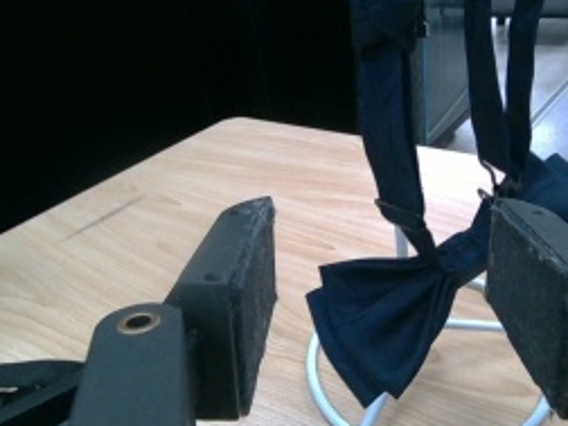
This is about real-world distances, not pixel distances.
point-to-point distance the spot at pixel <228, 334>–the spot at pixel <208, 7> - 146 centimeters.
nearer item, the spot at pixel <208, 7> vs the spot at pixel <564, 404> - The spot at pixel <564, 404>.
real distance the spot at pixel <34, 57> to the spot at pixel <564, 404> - 121 centimeters.
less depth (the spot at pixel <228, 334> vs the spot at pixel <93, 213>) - The spot at pixel <228, 334>.
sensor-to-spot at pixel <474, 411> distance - 23 centimeters.
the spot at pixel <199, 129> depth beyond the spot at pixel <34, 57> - 39 centimeters.
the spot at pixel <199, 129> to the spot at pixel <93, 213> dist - 100 centimeters.
